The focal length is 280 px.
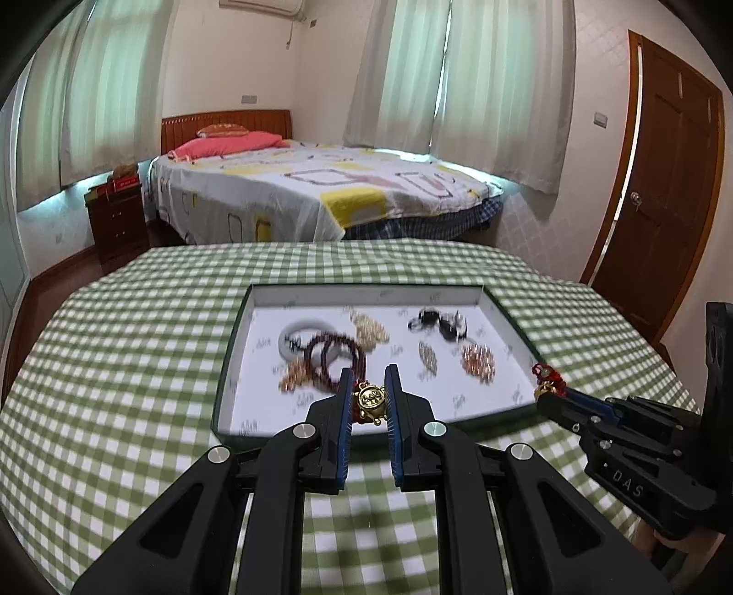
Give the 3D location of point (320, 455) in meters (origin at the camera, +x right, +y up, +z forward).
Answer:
(-0.014, -0.041, 0.069)

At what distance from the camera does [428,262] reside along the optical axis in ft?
1.848

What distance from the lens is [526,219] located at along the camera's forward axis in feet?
5.028

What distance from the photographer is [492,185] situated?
153.0cm

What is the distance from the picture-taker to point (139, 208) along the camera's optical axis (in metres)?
1.369

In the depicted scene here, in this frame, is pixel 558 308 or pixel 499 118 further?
pixel 499 118

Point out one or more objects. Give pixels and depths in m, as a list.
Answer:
- gold charm (372, 402): 0.121 m

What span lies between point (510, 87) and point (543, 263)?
1.154 m

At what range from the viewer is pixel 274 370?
10.44 inches

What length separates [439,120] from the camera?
1549 mm

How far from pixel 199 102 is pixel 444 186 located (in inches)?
86.12

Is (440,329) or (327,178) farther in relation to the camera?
(327,178)

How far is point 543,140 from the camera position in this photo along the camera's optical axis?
1180 millimetres

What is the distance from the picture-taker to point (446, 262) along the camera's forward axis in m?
0.573

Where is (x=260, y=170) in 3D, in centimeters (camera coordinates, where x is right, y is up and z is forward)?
(-37.7, 46.6, 83.2)

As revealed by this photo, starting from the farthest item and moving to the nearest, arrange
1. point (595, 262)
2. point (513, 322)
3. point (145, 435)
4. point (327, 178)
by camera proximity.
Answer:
point (595, 262)
point (327, 178)
point (513, 322)
point (145, 435)

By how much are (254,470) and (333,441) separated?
0.080ft

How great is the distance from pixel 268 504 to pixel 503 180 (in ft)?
6.268
